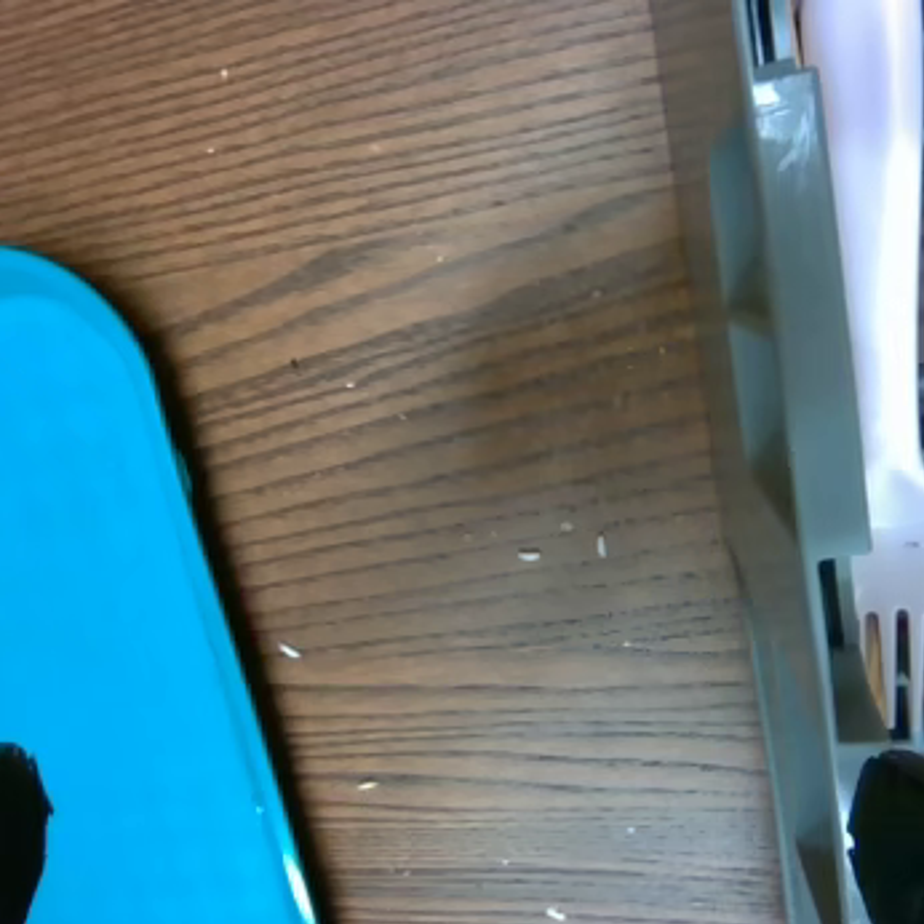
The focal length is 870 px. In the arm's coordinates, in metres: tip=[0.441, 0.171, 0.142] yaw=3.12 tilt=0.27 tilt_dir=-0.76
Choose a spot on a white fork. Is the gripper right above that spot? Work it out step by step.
White fork: at (877, 252)
Spot straight below the gripper: (556, 476)
Offset right in the picture ≈ 0.065 m
Offset up in the picture ≈ 0.058 m
Picture right, in the arm's axes = (cos(yaw), sin(yaw)) = (cos(3.12), sin(3.12)) = (-1.000, 0.022)
Picture up, in the arm's axes = (-sin(yaw), cos(yaw)) = (-0.022, -1.000)
Move = offset right · picture right + offset up · picture up = 0.065 · (-1.000, 0.022) + 0.058 · (-0.022, -1.000) = (-0.066, -0.057) m
Goal = tip + move = (0.441, 0.171) + (-0.066, -0.057) = (0.375, 0.114) m
Distance to move = √((-0.066)² + (-0.057)²) = 0.087 m
Lined up (within 0.02 m)? 0.087 ≥ 0.02, so no
